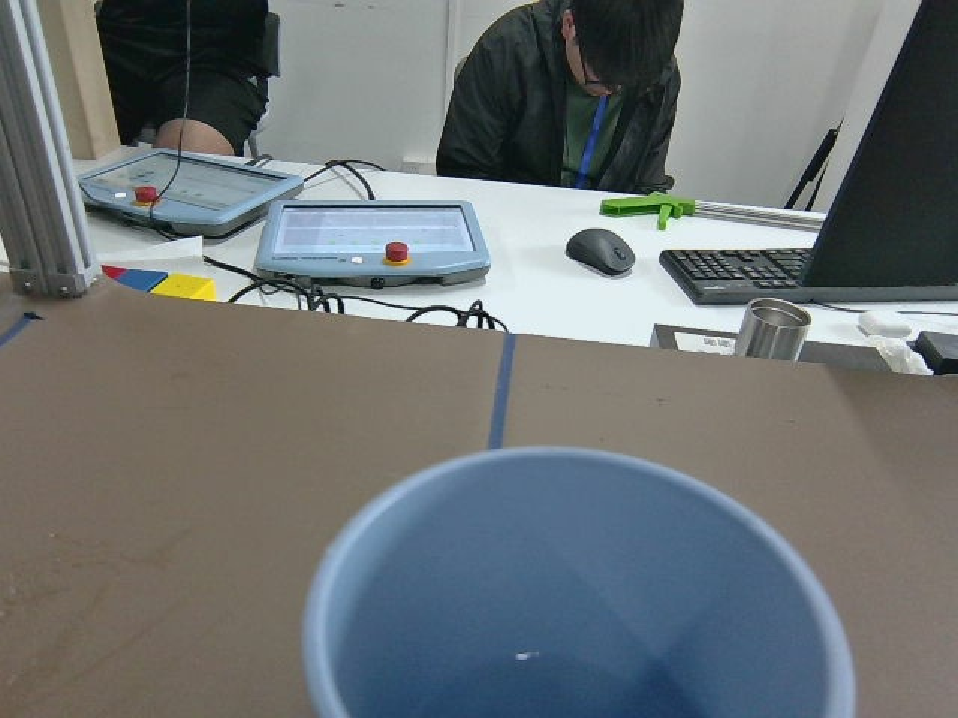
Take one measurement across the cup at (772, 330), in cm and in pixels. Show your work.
Real span ≈ 5.3 cm
Edges: (743, 322), (803, 340)
Span in the image = √((803 - 743)² + (340 - 322)²) = 63 px
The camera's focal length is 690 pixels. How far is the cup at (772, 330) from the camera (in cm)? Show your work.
Depth = focal length · real span / span in the image = 690 · 5.3 / 63 = 58.0 cm
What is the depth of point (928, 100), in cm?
54.7
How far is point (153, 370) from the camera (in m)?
0.526
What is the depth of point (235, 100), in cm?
143.3
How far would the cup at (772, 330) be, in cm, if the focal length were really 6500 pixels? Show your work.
Depth = focal length · real span / span in the image = 6500 · 5.3 / 63 = 546.8 cm
